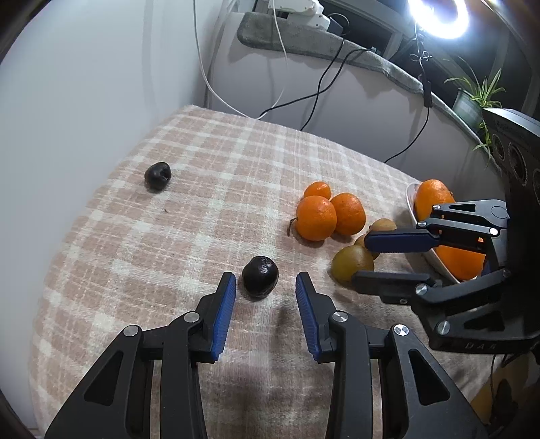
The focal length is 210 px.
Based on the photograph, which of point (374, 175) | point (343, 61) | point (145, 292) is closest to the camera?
point (145, 292)

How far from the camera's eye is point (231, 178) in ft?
0.648

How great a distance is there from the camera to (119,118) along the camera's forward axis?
15.1 centimetres

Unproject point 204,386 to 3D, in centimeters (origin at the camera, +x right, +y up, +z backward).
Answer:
(-3.4, -8.8, -8.5)

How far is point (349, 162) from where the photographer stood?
0.931ft

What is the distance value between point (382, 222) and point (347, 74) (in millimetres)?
363

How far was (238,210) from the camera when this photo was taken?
174 millimetres

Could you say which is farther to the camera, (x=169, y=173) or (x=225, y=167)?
(x=225, y=167)

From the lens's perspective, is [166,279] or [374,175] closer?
[166,279]

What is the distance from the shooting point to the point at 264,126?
0.948 ft

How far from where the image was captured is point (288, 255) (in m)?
0.156

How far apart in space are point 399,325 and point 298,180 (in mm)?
184

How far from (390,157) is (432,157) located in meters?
0.155

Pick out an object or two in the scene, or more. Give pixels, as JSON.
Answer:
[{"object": "ring light", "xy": [438, 17]}, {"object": "spiky green potted plant", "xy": [476, 91]}, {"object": "grey fleecy cover", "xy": [303, 40]}]

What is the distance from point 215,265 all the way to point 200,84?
15.71 inches

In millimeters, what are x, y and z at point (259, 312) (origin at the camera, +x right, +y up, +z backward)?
(-5, -55, -122)

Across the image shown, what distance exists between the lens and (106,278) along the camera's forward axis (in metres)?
0.105

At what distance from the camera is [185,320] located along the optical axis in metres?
0.074
